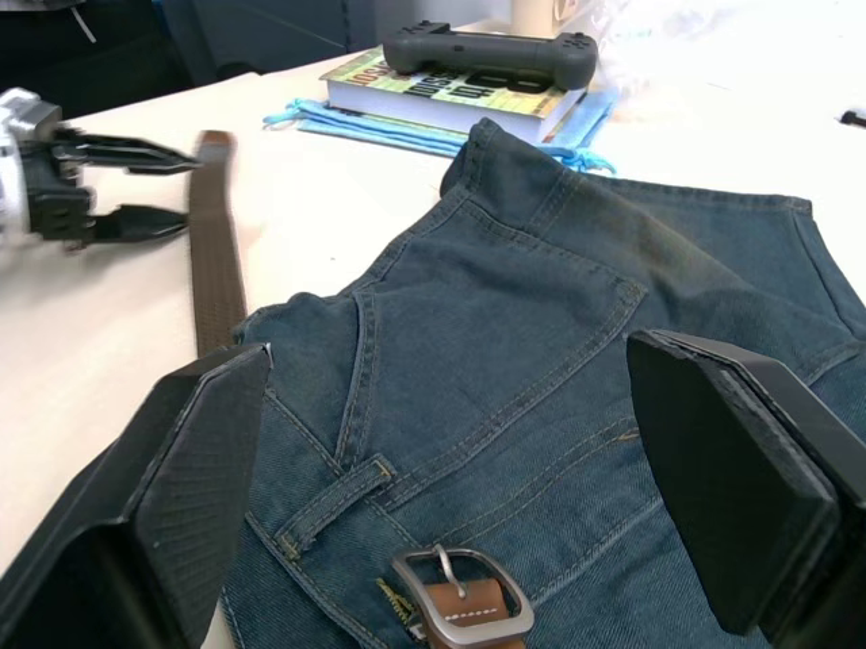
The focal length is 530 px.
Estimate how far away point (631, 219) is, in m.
0.332
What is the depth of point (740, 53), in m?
0.548
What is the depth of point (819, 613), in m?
0.059
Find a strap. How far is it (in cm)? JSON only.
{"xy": [218, 283], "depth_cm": 34.9}
